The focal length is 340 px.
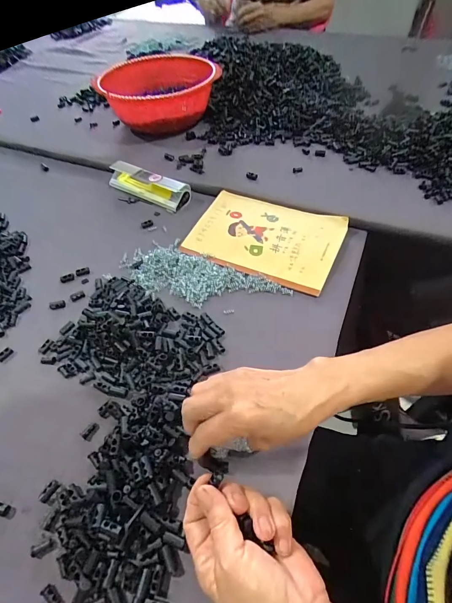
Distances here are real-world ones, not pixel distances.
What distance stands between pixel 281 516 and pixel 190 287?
27.5 centimetres

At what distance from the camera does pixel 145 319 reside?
398 millimetres

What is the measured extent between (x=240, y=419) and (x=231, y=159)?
1.591ft

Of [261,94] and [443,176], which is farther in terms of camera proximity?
[261,94]

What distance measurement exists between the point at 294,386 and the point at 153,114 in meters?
0.581

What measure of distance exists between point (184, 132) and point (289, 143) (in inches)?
8.51

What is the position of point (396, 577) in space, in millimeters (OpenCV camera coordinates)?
(140, 227, 276)

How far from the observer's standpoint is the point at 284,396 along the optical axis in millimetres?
274

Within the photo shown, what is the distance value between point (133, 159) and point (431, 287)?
54.8 centimetres

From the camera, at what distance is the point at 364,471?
0.383 m

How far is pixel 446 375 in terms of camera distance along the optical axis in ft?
0.949

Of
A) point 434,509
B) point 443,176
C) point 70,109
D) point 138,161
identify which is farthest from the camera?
point 70,109

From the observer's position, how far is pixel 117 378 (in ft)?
1.209

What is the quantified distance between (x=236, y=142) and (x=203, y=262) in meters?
0.315

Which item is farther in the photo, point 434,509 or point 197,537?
point 434,509

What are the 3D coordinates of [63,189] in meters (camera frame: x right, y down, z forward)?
(-0.314, -0.217, 0.649)

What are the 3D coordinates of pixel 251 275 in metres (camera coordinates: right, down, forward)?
(0.034, -0.034, 0.448)

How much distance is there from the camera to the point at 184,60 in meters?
0.698

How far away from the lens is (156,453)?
0.307 m

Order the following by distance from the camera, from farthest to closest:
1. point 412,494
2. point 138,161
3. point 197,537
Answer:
1. point 138,161
2. point 412,494
3. point 197,537

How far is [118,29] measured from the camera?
1.125 metres

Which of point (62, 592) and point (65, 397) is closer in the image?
point (62, 592)

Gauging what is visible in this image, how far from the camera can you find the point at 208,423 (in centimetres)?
27.8
